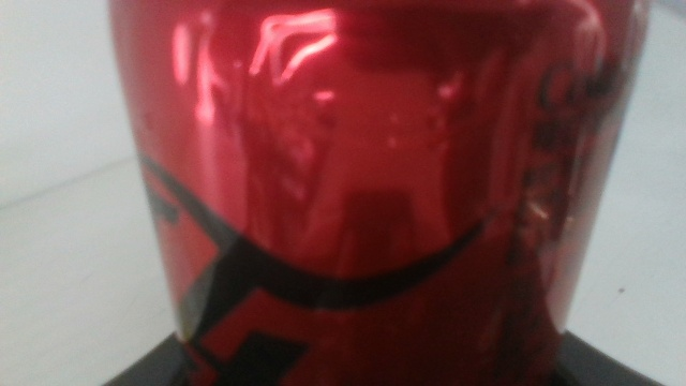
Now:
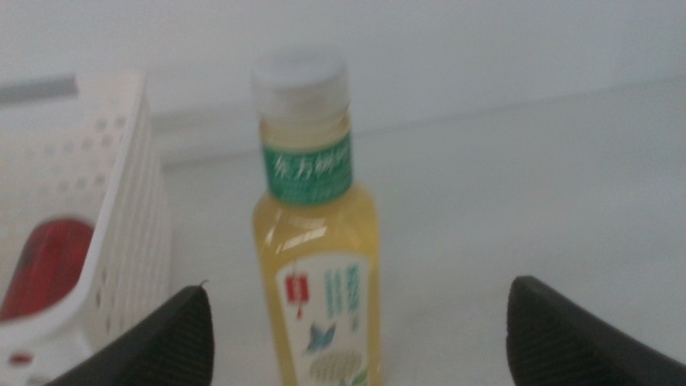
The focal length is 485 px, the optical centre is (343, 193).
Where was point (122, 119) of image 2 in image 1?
out of view
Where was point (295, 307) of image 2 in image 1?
out of view
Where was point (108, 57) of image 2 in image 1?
out of view
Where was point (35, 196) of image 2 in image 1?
out of view
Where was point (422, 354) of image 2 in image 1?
out of view
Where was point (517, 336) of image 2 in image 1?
on the gripper
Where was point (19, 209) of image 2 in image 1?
out of view
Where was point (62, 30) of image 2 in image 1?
out of view
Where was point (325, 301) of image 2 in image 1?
out of view
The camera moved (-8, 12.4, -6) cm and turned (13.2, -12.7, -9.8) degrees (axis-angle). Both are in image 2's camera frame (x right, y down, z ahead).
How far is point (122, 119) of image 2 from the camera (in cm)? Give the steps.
In image 1: out of view, so can't triangulate
Depth ≈ 39.6 cm
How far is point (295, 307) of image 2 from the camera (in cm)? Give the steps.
In image 1: out of view, so can't triangulate
Depth ≈ 23.9 cm
